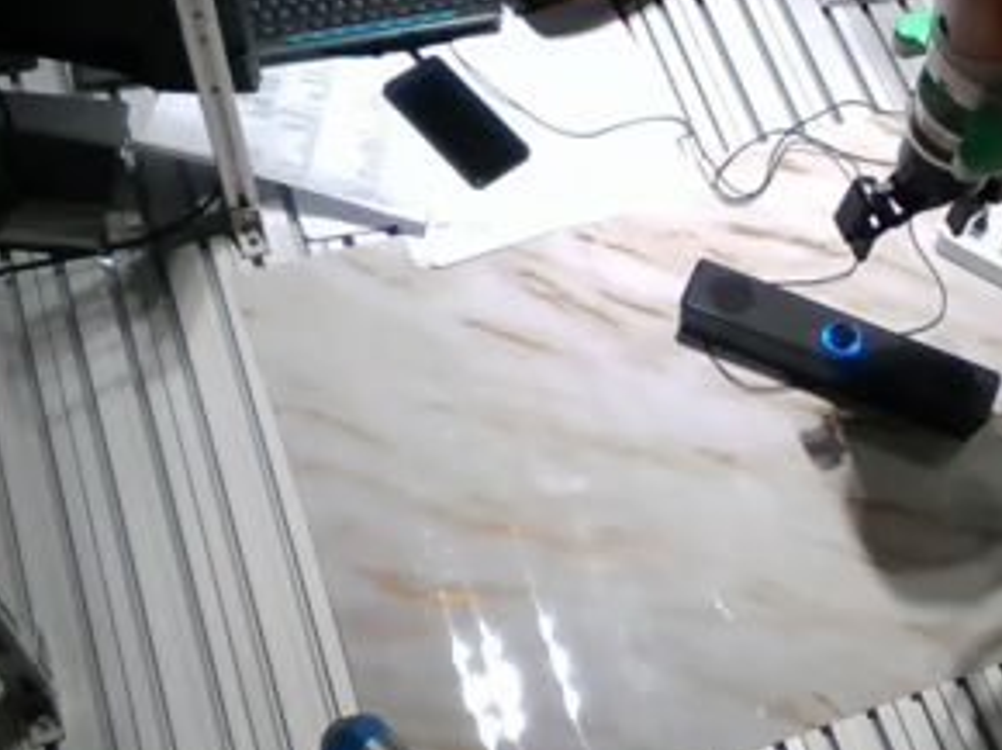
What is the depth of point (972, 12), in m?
1.022
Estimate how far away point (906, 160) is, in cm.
121.9
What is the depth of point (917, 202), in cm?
125.3
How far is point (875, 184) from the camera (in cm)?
123.6
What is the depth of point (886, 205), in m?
1.272
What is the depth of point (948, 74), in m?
1.099
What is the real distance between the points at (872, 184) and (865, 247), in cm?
8.4
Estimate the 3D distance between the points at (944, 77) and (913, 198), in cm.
16.1
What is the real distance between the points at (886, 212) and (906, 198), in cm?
2.7
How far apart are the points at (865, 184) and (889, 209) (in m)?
0.046
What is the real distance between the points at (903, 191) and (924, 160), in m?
0.046
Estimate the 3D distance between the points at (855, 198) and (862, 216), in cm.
1.6
